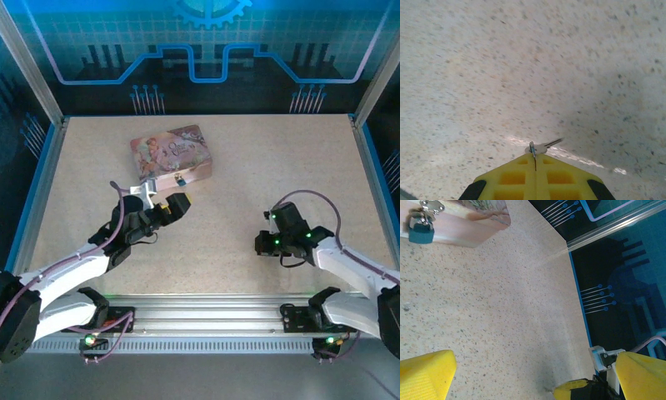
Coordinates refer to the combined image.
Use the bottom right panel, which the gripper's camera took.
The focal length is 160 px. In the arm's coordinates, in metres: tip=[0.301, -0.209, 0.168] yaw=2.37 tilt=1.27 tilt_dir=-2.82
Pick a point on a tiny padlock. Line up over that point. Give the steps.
Tiny padlock: pixel (420, 232)
Going straight down, the gripper lands at: (413, 373)
Gap right in the image ≈ -0.059 m, ignoring height (the point only appears right of the landing spot because of the viewpoint)
Gap up in the image ≈ 0.137 m
Image right, in the arm's axes = (cos(yaw), sin(yaw)) = (cos(2.37), sin(2.37)) = (-0.717, 0.697)
Image up, in the arm's axes = (-sin(yaw), cos(yaw)) = (-0.697, -0.717)
Move = gap right × image right + gap up × image up = -0.059 × (-0.717, 0.697) + 0.137 × (-0.697, -0.717) = (-0.053, -0.139) m
New position = tip + move = (0.301, -0.209) + (-0.053, -0.139) = (0.248, -0.348) m
Length of the move = √((-0.053)² + (-0.139)²) = 0.149 m
Already lined up (within 0.02 m)? 0.149 ≥ 0.02, so no
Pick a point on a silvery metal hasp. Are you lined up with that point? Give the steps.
Silvery metal hasp: pixel (431, 206)
Going straight down, the gripper lands at: (413, 373)
Gap right in the image ≈ -0.067 m, ignoring height (the point only appears right of the landing spot because of the viewpoint)
Gap up in the image ≈ 0.135 m
Image right, in the arm's axes = (cos(yaw), sin(yaw)) = (cos(2.37), sin(2.37)) = (-0.717, 0.697)
Image up, in the arm's axes = (-sin(yaw), cos(yaw)) = (-0.697, -0.717)
Move = gap right × image right + gap up × image up = -0.067 × (-0.717, 0.697) + 0.135 × (-0.697, -0.717) = (-0.046, -0.143) m
New position = tip + move = (0.301, -0.209) + (-0.046, -0.143) = (0.255, -0.352) m
Length of the move = √((-0.046)² + (-0.143)²) = 0.150 m
Lined up (within 0.02 m)? 0.150 ≥ 0.02, so no
